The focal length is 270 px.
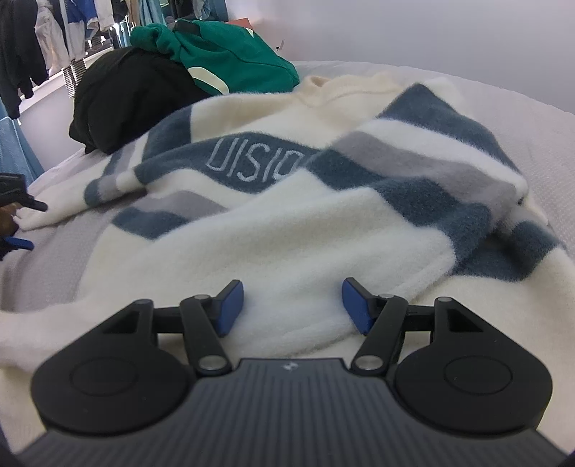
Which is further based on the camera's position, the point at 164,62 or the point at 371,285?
the point at 164,62

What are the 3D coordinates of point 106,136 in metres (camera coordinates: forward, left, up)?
(0.416, 0.373, 0.181)

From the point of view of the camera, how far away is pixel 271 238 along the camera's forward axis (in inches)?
5.59

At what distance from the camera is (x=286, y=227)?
143 millimetres

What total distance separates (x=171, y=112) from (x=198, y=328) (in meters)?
0.50

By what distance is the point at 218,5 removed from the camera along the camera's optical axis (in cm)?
149.9

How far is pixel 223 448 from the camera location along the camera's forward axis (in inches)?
1.28

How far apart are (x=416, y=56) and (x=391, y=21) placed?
10.42 inches

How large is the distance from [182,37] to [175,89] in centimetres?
12.2

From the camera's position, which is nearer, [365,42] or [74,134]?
[74,134]

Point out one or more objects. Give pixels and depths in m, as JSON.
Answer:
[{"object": "cream sweater", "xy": [287, 230], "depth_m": 0.143}]

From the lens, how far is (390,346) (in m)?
0.06

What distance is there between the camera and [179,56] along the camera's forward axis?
42.6 centimetres

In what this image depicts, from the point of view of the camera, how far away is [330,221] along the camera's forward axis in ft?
0.47

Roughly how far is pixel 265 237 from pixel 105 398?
0.368 feet

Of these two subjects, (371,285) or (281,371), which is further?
(371,285)

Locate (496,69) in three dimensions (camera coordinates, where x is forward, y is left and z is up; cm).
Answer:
(99.2, -116.7, 90.5)

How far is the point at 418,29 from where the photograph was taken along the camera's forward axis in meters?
1.12
